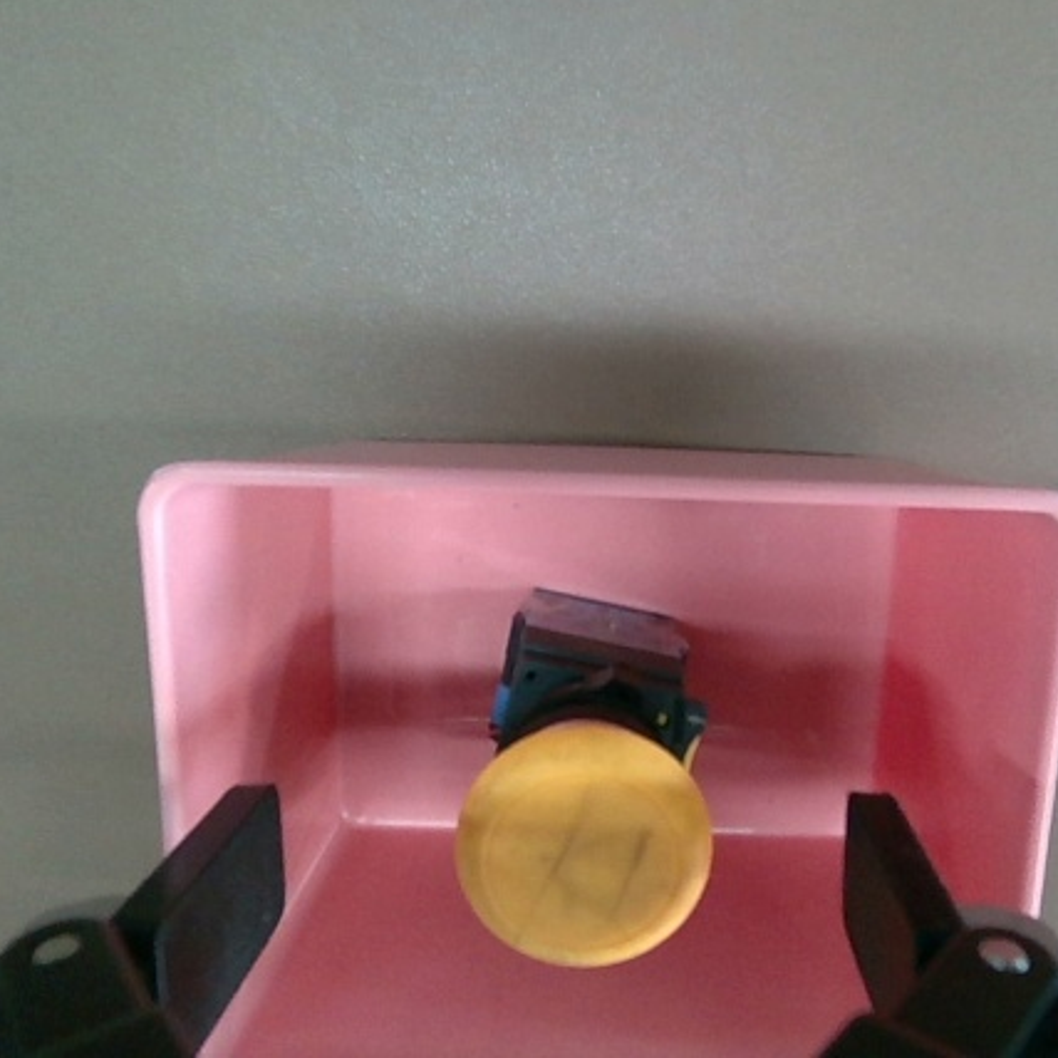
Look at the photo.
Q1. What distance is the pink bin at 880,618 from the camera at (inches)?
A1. The pink bin at 880,618 has a depth from the camera of 8.7 in.

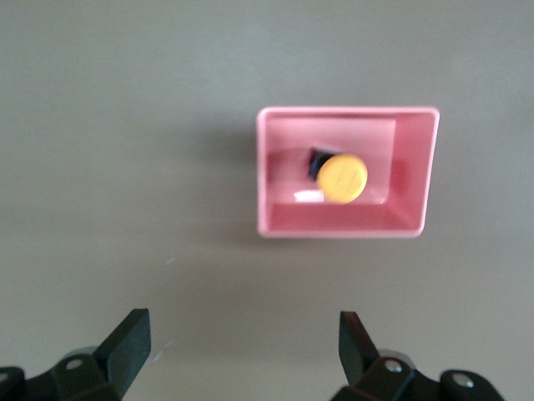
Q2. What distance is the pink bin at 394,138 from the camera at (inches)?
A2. The pink bin at 394,138 has a depth from the camera of 12.9 in.

